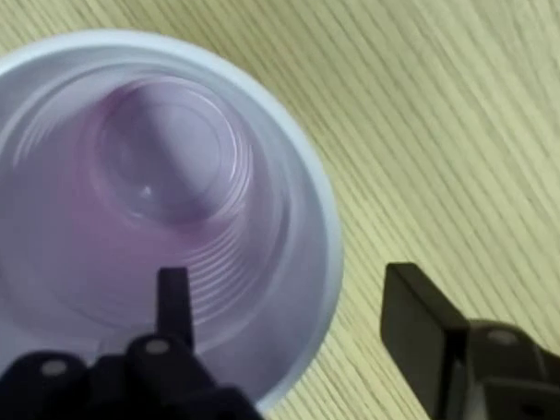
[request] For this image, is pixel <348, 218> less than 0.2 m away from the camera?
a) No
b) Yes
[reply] a)
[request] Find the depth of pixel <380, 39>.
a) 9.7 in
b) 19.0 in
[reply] a)
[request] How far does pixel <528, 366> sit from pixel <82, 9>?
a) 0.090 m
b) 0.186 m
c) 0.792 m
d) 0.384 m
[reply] b)
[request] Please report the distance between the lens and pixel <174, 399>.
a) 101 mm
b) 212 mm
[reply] a)
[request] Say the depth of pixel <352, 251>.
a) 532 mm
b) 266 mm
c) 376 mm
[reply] b)
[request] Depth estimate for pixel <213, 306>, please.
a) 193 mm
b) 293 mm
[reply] a)
